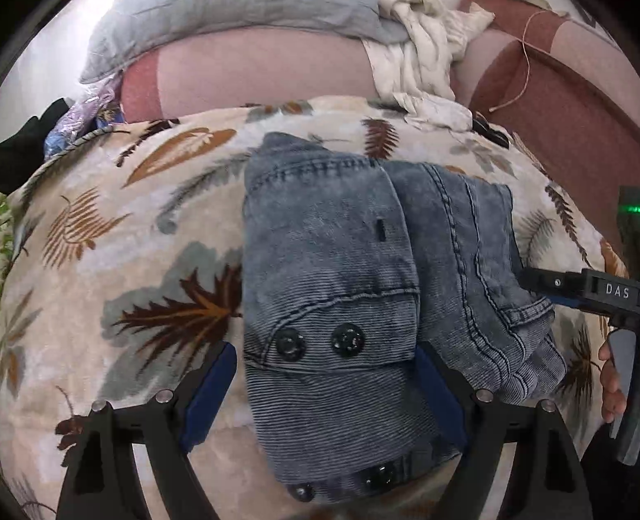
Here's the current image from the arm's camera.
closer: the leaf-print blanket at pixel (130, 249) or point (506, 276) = Point (506, 276)
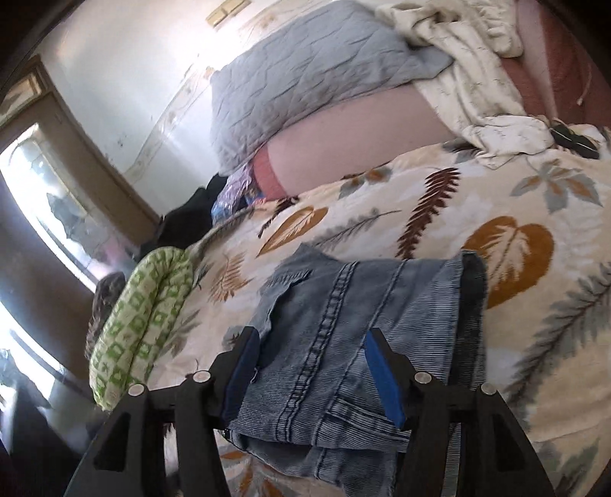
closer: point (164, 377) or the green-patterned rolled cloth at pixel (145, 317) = Point (164, 377)
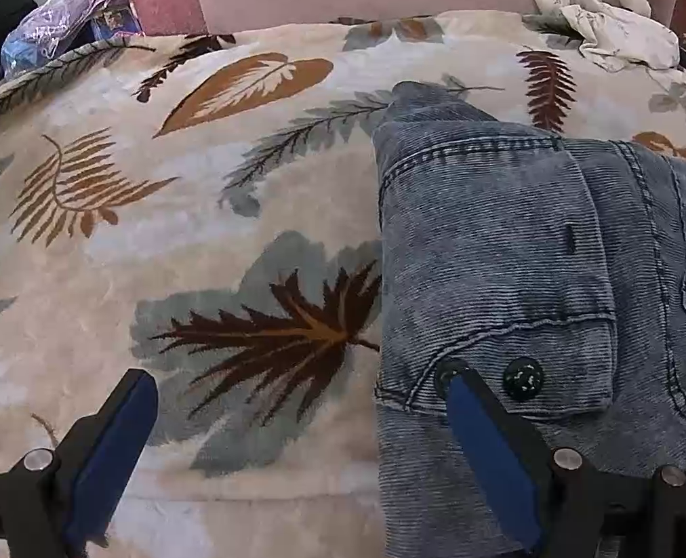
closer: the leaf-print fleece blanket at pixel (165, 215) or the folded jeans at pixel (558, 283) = The folded jeans
